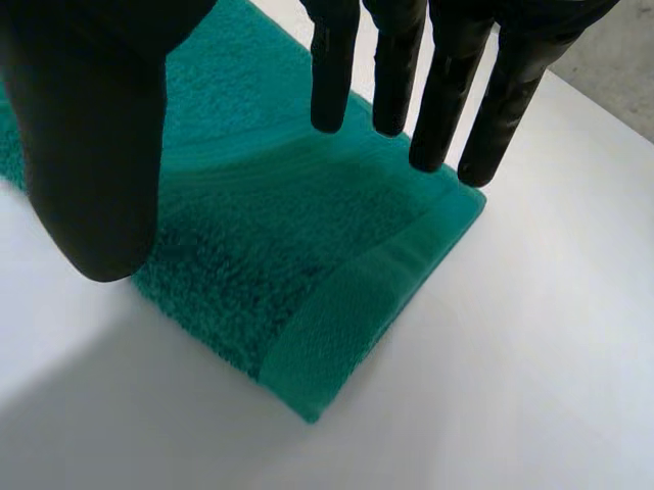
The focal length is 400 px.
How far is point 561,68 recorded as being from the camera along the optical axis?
567 millimetres

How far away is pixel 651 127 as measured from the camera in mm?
545

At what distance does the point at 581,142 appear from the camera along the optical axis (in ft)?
1.500

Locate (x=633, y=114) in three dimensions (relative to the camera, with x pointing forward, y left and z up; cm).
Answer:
(55.0, -42.8, 17.6)

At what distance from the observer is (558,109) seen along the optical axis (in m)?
0.496

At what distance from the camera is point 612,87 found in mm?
547

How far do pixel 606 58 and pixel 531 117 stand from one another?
19.4 cm

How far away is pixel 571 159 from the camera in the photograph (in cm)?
42.2

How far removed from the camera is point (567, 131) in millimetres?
462

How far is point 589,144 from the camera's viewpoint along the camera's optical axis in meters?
0.460

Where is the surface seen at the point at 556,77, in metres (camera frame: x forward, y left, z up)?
(0.557, -0.325, 0.230)

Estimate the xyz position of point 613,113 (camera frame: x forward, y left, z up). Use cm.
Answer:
(55.9, -40.7, 18.0)

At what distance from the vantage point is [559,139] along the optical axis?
0.442 metres
